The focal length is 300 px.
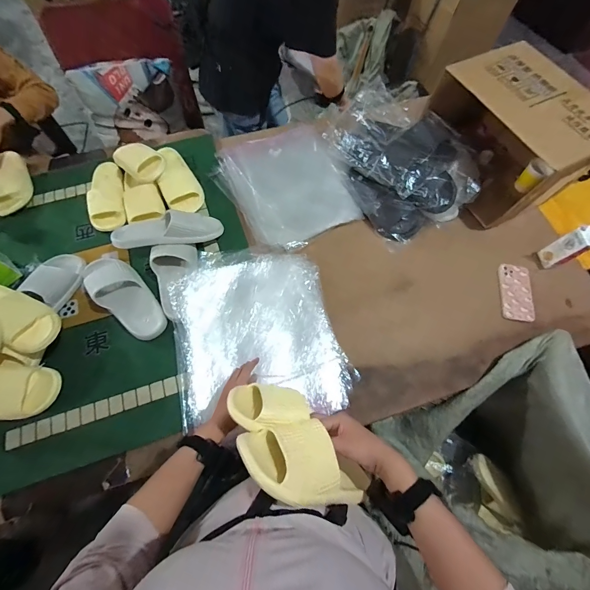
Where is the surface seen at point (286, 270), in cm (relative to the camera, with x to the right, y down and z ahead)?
(-2.3, -6.3, 76.6)

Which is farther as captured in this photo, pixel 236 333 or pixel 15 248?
pixel 15 248

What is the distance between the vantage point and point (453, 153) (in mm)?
785

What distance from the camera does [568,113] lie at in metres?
0.680

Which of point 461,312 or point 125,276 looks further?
point 461,312

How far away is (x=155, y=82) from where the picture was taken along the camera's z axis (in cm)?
110.8

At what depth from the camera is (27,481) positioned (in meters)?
0.608

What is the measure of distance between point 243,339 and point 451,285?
663mm

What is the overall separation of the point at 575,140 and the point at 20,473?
139.8cm

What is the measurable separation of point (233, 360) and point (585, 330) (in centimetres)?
86.3

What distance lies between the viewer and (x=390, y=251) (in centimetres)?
83.1

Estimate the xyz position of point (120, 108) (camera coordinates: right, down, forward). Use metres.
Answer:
(-0.654, -0.701, 1.111)

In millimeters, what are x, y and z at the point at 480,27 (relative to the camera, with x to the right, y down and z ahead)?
(925, -1330, 1474)

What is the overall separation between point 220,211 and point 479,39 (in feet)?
5.603

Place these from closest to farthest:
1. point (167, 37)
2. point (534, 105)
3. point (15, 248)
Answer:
point (534, 105)
point (15, 248)
point (167, 37)

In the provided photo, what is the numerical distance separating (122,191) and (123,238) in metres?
0.192

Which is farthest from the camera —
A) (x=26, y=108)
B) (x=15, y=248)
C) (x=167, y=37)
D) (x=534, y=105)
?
(x=167, y=37)

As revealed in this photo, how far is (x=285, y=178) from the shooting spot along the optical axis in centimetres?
89.4

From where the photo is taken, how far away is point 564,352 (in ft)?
2.176

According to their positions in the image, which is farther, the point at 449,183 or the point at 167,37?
the point at 167,37

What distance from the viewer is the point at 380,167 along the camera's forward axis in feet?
2.535

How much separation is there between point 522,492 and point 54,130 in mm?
1802

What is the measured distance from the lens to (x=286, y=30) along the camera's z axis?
839 mm
